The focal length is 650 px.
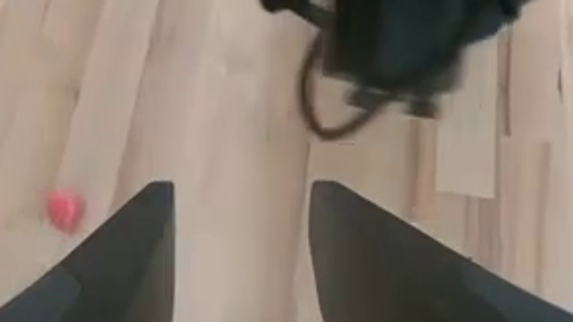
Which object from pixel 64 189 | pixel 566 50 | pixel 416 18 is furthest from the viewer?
pixel 566 50

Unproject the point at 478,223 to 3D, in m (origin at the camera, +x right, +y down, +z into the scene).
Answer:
(0.134, 0.043, 0.489)

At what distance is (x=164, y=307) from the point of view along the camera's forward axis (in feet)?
0.290

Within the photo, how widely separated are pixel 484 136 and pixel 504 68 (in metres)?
0.061

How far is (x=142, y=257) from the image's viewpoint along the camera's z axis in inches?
2.94

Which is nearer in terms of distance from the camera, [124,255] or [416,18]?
[124,255]

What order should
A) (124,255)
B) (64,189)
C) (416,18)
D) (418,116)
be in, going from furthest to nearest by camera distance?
1. (418,116)
2. (64,189)
3. (416,18)
4. (124,255)

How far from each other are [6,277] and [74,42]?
7.63 inches

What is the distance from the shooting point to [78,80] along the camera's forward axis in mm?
498

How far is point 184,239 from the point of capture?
1.530 ft

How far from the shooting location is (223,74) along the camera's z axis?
1.673 feet

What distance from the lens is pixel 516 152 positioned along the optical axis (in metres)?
0.509

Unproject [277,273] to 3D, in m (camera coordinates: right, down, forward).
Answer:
(-0.009, 0.078, 0.465)

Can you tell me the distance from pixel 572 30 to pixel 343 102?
19.7 centimetres

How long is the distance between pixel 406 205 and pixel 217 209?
0.137 m

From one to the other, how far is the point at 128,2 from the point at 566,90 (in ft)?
1.167

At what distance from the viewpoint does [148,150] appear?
48.5 cm

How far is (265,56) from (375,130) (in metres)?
0.103

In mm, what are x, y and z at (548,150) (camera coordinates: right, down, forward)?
(191, -10, 511)

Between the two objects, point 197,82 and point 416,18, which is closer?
point 416,18

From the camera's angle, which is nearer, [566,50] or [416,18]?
[416,18]

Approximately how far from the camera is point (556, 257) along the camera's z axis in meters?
0.486

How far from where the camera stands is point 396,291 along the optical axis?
0.076 meters
